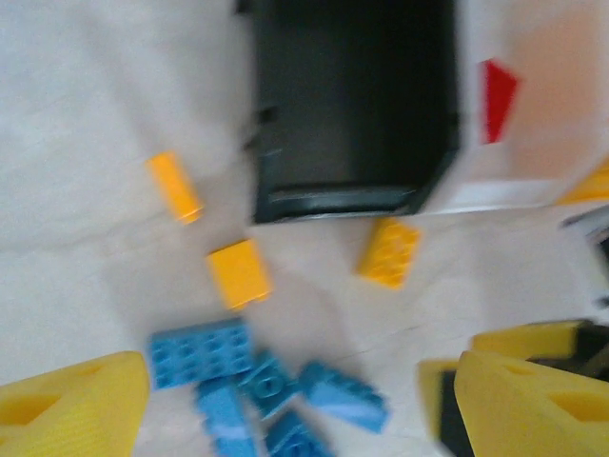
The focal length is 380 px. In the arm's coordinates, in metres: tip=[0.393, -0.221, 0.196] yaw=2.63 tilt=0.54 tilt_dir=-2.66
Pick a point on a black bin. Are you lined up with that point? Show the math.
Black bin: pixel (352, 106)
Spot straight below the gripper: (224, 282)
Offset right in the image: about 0.094 m
Offset up in the image: about 0.124 m
Image right, in the arm's axes = (cos(yaw), sin(yaw)) = (cos(2.63), sin(2.63)) = (-0.872, 0.490)
Image up, in the arm's axes = (-sin(yaw), cos(yaw)) = (-0.490, -0.872)
Move = offset right * image right + offset up * image up = 0.094 * (-0.872, 0.490) + 0.124 * (-0.490, -0.872) = (-0.143, -0.062) m
Goal = tip + move = (0.393, -0.221) + (-0.143, -0.062) = (0.250, -0.283) m
Length of the move = sqrt((-0.143)^2 + (-0.062)^2) = 0.156 m
Lined up (within 0.02 m)? 0.156 >= 0.02, so no
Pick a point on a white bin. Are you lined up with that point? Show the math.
White bin: pixel (496, 194)
Spot straight below the gripper: (224, 282)
Offset right in the image: about 0.192 m
Offset up in the image: about 0.058 m
Image right, in the arm's axes = (cos(yaw), sin(yaw)) = (cos(2.63), sin(2.63)) = (-0.872, 0.490)
Image up, in the arm's axes = (-sin(yaw), cos(yaw)) = (-0.490, -0.872)
Move = offset right * image right + offset up * image up = 0.192 * (-0.872, 0.490) + 0.058 * (-0.490, -0.872) = (-0.196, 0.044) m
Goal = tip + move = (0.393, -0.221) + (-0.196, 0.044) = (0.197, -0.177) m
Length of the move = sqrt((-0.196)^2 + 0.044^2) = 0.201 m
Lined up (within 0.02 m)? 0.201 >= 0.02, so no
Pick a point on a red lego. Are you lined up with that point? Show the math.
Red lego: pixel (498, 86)
Spot straight below the gripper: (224, 282)
Offset right in the image: about 0.184 m
Offset up in the image: about 0.132 m
Image right, in the arm's axes = (cos(yaw), sin(yaw)) = (cos(2.63), sin(2.63)) = (-0.872, 0.490)
Image up, in the arm's axes = (-sin(yaw), cos(yaw)) = (-0.490, -0.872)
Move = offset right * image right + offset up * image up = 0.184 * (-0.872, 0.490) + 0.132 * (-0.490, -0.872) = (-0.225, -0.025) m
Goal = tip + move = (0.393, -0.221) + (-0.225, -0.025) = (0.168, -0.246) m
Length of the move = sqrt((-0.225)^2 + (-0.025)^2) = 0.226 m
Lined up (within 0.02 m)? 0.226 >= 0.02, so no
